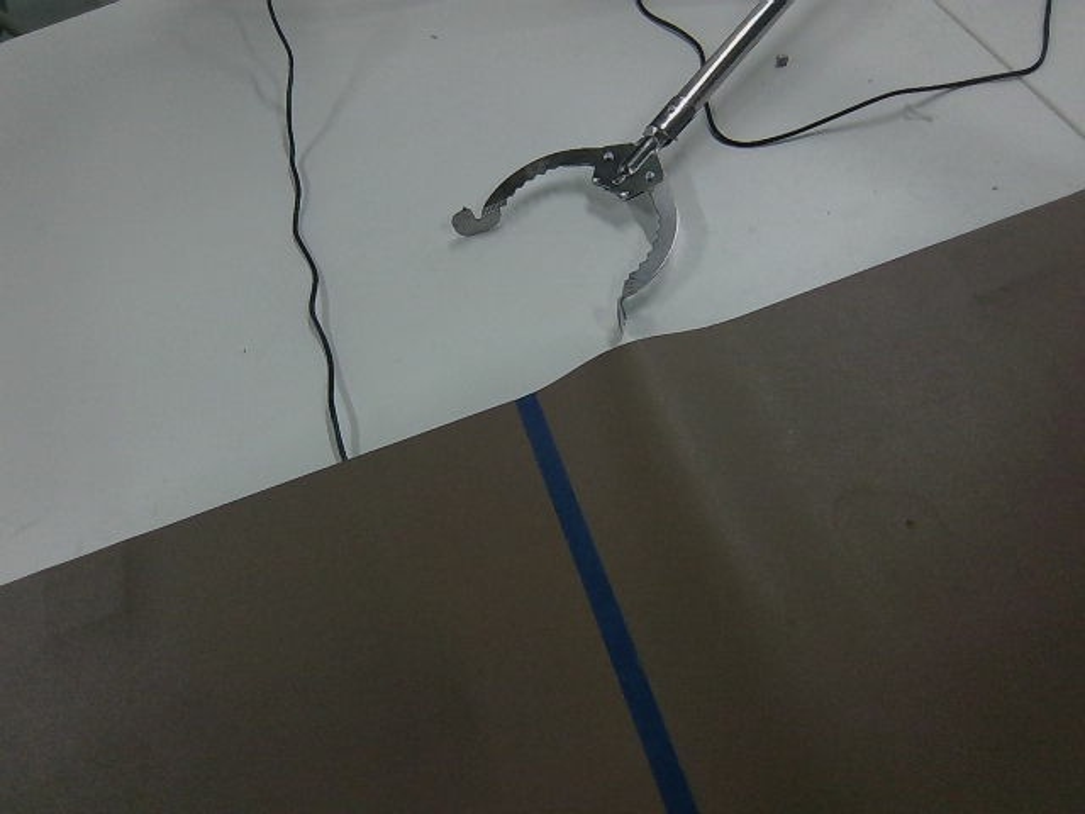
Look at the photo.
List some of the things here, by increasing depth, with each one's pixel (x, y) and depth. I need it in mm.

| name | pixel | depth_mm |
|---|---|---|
| brown sheet | [838, 529] | 308 |
| metal claw wrench | [628, 170] | 539 |

